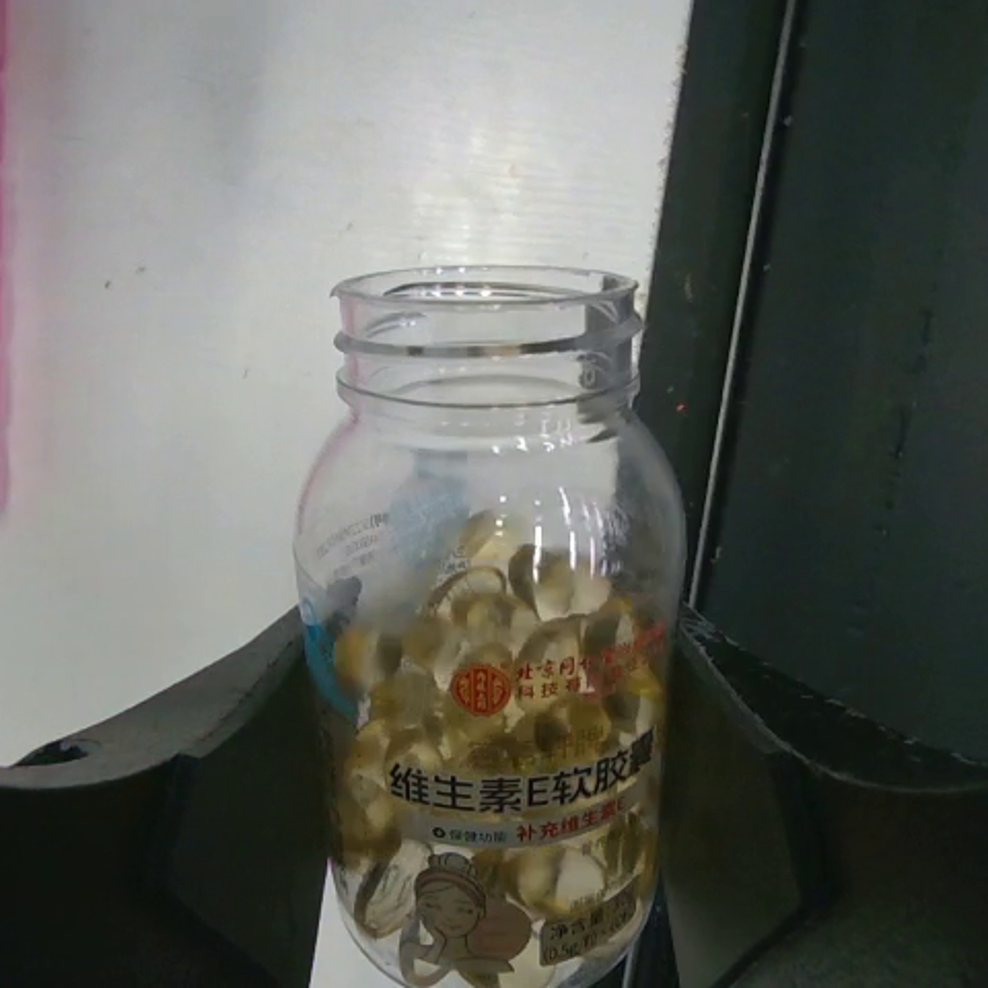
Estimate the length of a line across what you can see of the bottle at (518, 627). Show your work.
True size ≈ 4.7 cm
Edges: (305, 627), (672, 627)
Apparent size = 672 - 305 = 367 px
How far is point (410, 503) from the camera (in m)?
0.093
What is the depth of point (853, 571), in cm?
29.3
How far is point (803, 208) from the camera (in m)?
0.274
